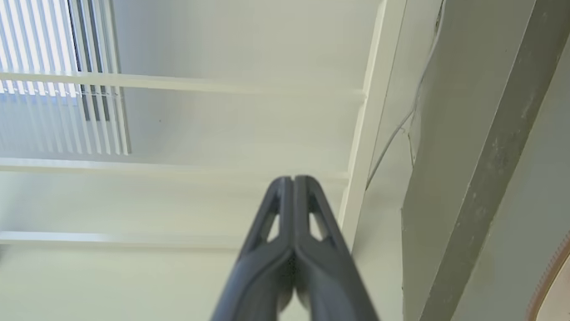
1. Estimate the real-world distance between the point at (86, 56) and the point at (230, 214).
roughly 48.4 cm
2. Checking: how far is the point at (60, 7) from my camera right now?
roughly 73.9 cm
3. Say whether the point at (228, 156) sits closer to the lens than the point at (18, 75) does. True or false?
false
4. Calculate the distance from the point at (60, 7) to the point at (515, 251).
roughly 93.8 cm
